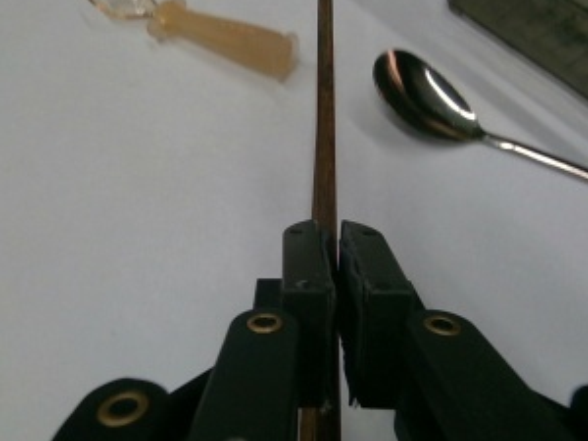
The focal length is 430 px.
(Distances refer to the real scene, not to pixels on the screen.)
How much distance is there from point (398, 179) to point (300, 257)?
0.092m

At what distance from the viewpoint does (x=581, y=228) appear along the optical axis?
151 millimetres

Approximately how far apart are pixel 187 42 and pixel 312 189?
11.2cm

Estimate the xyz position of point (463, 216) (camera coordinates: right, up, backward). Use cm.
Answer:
(6.2, 0.1, -15.6)

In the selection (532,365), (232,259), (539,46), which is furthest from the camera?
(539,46)

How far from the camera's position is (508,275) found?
0.144 m

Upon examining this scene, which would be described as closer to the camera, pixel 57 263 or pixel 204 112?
pixel 57 263

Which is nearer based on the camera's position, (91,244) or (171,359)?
(171,359)

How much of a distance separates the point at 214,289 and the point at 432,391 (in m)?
0.101

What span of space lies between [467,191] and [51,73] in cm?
20.4

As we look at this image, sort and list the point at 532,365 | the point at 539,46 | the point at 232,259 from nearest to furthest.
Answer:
the point at 532,365, the point at 232,259, the point at 539,46

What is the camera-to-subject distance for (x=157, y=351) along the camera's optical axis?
0.451 ft

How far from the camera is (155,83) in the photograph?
0.203 meters

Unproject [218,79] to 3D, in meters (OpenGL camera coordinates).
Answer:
(-0.036, 0.067, -0.201)

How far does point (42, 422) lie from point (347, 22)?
21.2 centimetres

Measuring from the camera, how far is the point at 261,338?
2.57 inches

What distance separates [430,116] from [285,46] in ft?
0.237

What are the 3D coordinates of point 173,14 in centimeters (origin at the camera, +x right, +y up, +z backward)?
(-6.1, 10.4, -21.5)

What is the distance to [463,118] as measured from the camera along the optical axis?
173mm

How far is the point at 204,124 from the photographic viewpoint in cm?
18.7

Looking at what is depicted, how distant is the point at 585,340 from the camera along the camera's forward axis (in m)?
0.132

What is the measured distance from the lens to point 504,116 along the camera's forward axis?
0.180 m

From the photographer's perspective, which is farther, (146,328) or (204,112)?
(204,112)
